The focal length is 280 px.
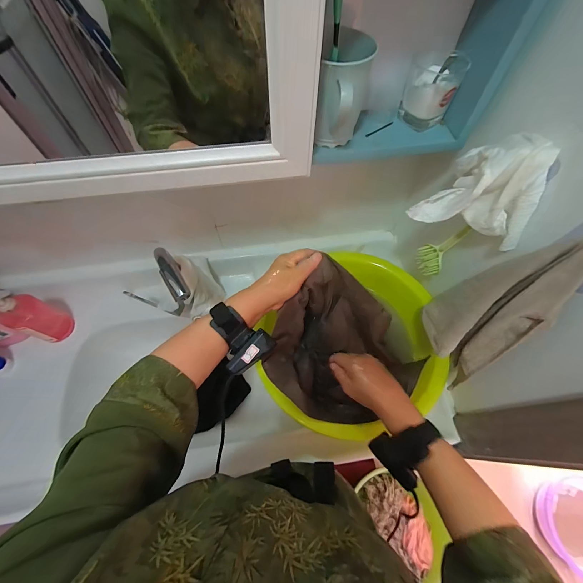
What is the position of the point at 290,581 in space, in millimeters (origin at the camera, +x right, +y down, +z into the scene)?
(0, 209, 204)

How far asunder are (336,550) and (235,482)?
0.340 ft

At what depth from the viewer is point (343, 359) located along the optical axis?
0.429 meters

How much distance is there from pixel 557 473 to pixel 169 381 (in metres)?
1.522

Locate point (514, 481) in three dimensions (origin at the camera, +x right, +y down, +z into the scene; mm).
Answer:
(912, 778, 1158)

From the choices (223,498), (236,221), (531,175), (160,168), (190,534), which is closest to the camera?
(190,534)

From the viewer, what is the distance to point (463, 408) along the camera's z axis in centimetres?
51.6

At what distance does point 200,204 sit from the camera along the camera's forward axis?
59.2 cm

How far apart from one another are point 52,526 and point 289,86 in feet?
1.344

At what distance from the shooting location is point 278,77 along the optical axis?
267 mm

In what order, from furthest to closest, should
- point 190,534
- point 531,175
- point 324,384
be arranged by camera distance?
point 324,384 → point 531,175 → point 190,534

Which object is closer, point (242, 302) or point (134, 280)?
point (242, 302)

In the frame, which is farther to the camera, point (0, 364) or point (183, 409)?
point (0, 364)

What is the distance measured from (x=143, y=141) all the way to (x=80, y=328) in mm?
451

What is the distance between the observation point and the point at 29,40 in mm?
950

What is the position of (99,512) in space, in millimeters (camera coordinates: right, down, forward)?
(-151, 174, 223)

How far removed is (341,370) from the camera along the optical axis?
0.426 m

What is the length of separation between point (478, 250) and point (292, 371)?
34.7 centimetres

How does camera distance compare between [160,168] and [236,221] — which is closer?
[160,168]

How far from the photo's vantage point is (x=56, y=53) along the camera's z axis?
1.065 metres

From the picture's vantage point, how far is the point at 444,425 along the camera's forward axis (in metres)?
0.536

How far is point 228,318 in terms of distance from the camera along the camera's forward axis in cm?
35.9

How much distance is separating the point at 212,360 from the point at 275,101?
1.013ft
